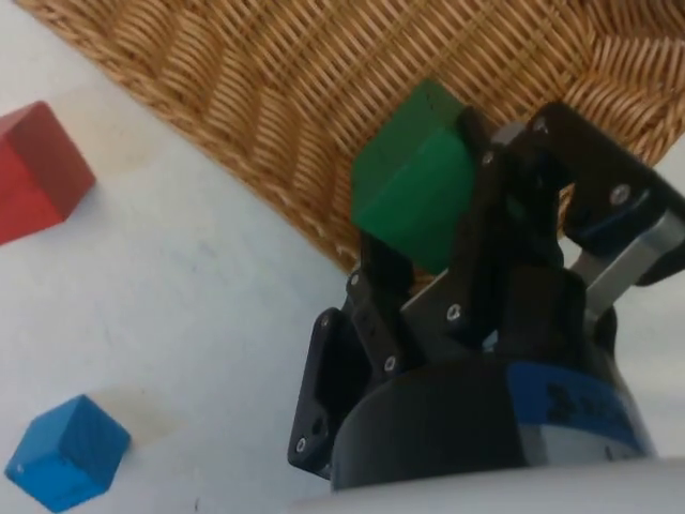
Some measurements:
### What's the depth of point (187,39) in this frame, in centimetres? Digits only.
29.4

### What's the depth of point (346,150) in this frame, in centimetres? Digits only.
33.6

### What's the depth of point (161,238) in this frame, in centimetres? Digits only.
38.6

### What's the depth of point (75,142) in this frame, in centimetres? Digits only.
35.4

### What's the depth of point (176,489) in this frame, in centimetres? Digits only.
51.1

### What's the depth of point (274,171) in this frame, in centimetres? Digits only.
29.8

